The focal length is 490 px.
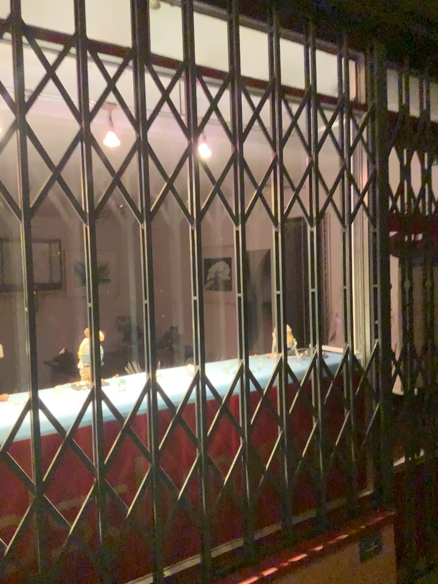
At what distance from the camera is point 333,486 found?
177cm

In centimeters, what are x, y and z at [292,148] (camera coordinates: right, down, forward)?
(39, -72, 256)

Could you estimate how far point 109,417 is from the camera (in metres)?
1.28

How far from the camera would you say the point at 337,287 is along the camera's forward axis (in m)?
2.97

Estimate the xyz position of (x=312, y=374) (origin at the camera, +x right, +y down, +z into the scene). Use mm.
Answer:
(332, 311, 1710)

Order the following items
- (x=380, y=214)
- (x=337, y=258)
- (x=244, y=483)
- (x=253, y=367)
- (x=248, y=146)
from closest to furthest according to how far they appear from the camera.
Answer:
(x=244, y=483), (x=253, y=367), (x=380, y=214), (x=248, y=146), (x=337, y=258)

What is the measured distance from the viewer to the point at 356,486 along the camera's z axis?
183 centimetres

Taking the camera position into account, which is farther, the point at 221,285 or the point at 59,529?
the point at 221,285

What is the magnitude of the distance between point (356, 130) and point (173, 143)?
91 cm

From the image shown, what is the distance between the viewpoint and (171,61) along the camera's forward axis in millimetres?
1377

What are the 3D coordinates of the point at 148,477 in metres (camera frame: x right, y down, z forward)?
(-0.19, 0.51, 1.30)

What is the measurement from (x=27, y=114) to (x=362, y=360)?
61.6 inches

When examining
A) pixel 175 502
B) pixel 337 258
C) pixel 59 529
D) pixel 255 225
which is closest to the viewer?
pixel 59 529

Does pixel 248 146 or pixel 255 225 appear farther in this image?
pixel 255 225

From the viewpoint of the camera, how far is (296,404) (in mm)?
1656

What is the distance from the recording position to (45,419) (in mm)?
1218

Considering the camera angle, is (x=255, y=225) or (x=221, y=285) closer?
(x=255, y=225)

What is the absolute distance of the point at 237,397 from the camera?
1.51 metres

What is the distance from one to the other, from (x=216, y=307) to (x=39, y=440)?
308 cm

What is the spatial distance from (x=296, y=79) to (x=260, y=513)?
1.53m

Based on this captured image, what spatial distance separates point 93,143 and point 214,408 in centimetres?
81

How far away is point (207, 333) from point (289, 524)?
2608 millimetres

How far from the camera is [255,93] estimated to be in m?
1.76
